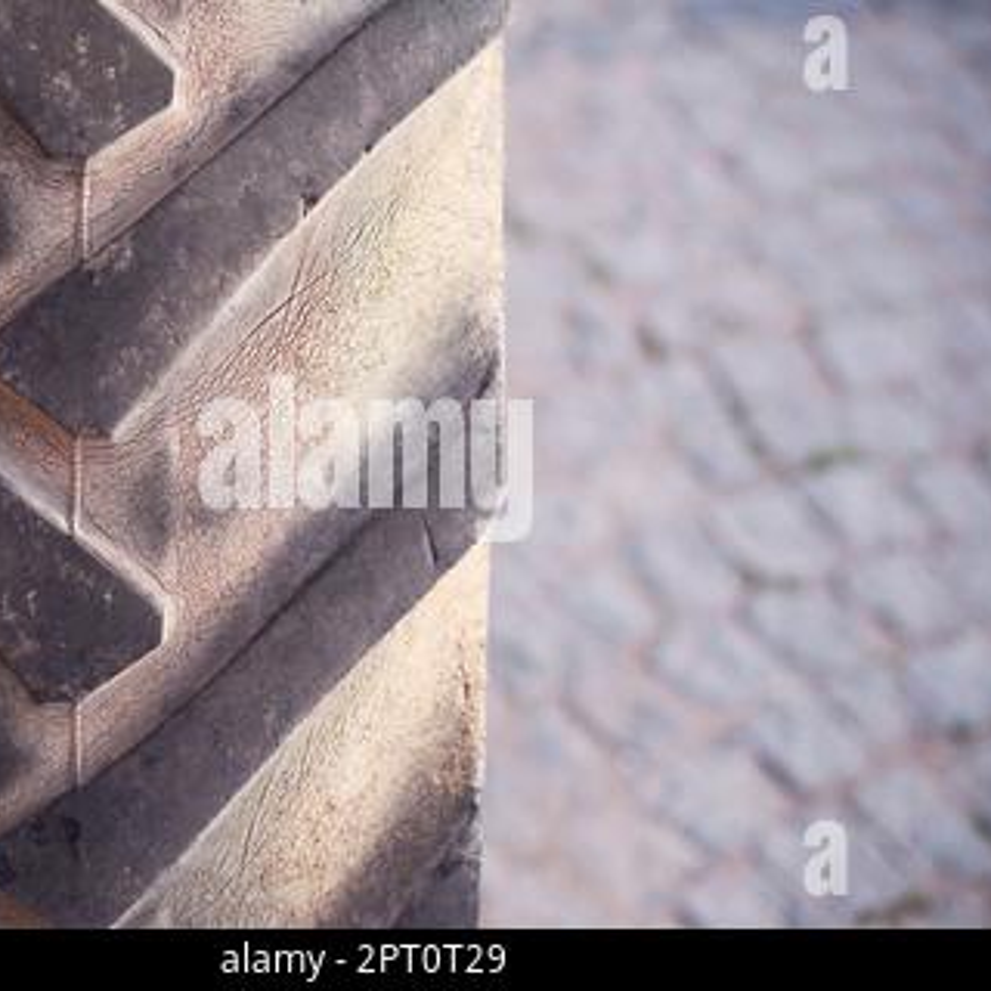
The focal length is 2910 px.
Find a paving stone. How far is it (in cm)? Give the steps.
Pixel: (716, 800)
Opposite edges: (639, 781), (781, 822)
Size in the image = sqrt((781 - 639)^2 + (822 - 781)^2) = 148 px
Actual size ≈ 9.8 cm
Depth = focal length * actual size / size in the image = 2910 * 9.8 / 148 = 192.7 cm
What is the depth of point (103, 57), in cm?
110.2
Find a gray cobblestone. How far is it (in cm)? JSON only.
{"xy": [927, 822], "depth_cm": 193.9}
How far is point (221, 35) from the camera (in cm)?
112.4
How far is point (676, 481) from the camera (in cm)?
215.2
